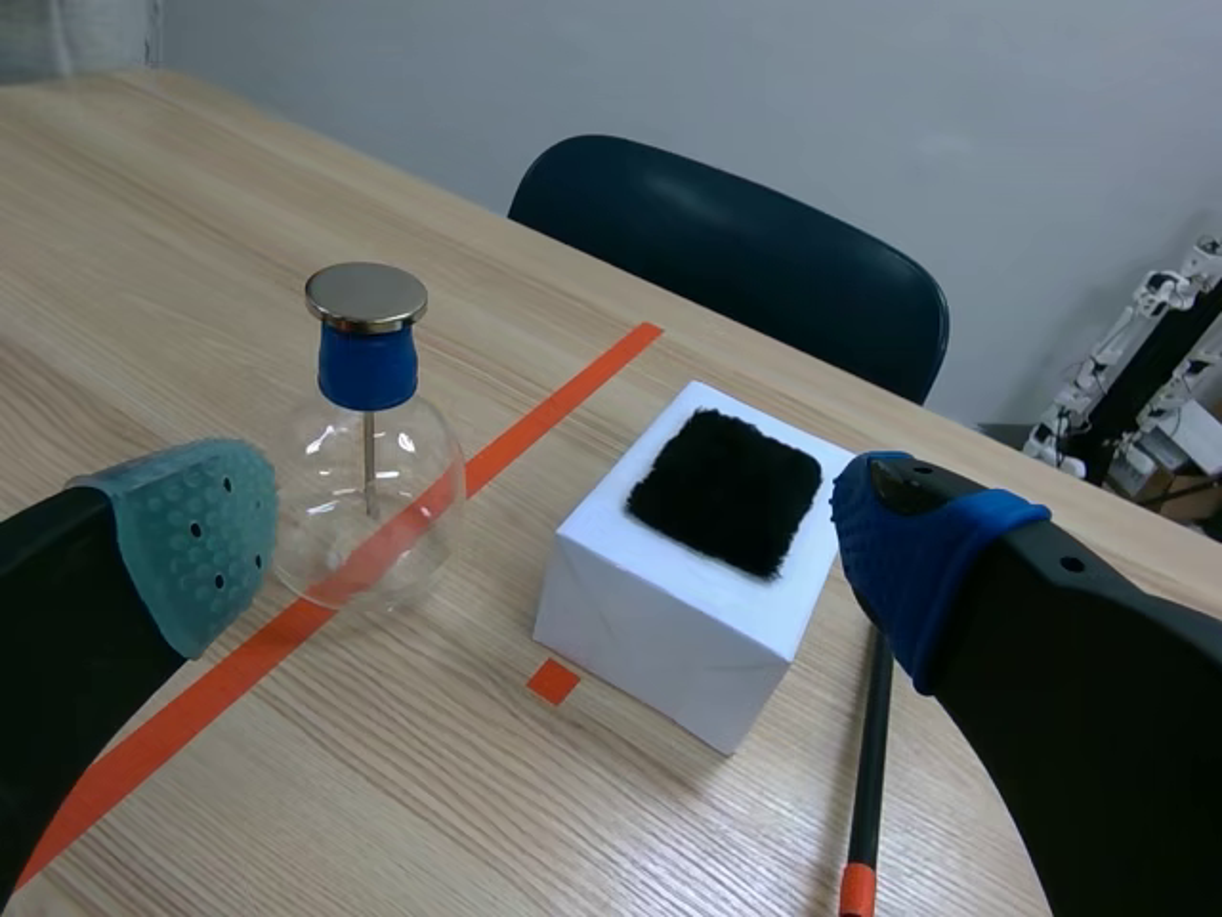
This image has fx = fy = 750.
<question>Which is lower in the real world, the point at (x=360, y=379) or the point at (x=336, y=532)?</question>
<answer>point at (x=336, y=532)</answer>
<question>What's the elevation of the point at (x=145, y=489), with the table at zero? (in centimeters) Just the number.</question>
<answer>24.6</answer>
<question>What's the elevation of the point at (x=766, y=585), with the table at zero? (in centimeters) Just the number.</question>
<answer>8.0</answer>
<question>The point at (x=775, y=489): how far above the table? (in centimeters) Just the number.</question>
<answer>8.4</answer>
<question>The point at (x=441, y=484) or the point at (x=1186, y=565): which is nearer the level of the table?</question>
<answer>point at (x=1186, y=565)</answer>
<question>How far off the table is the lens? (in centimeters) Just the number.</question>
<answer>31.8</answer>
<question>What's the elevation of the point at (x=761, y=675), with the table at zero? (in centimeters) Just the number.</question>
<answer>6.3</answer>
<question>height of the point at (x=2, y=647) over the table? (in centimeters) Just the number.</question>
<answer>24.6</answer>
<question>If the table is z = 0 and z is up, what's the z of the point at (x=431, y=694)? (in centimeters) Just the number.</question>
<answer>0.0</answer>
